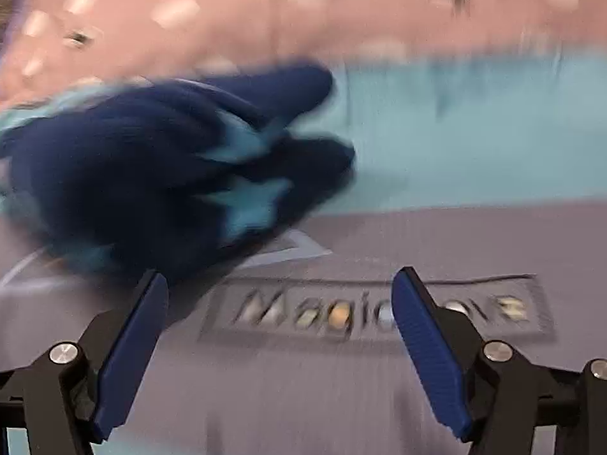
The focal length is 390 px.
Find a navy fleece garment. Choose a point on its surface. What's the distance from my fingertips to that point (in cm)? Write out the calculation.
Where the fingertips would meet: pixel (287, 281), depth ≈ 12.9 cm
Navy fleece garment: pixel (172, 176), depth ≈ 19.2 cm
Ahead = object depth - fingertip depth = 19.2 - 12.9 = 6.3 cm
Right of the fingertips ≈ -5.7 cm
Down from the fingertips ≈ -3.5 cm
Total distance = √(ahead² + right² + down²) = √(6.3² + (-5.7)² + (-3.5)²) = 9.2 cm
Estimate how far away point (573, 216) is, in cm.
19.2
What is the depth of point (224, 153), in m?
0.209
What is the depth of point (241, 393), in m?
0.157
